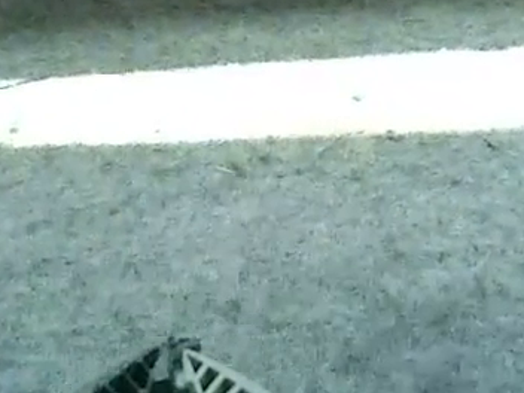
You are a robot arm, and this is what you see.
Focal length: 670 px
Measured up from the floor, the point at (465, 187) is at 0.0 inches.
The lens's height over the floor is 7.9 inches.
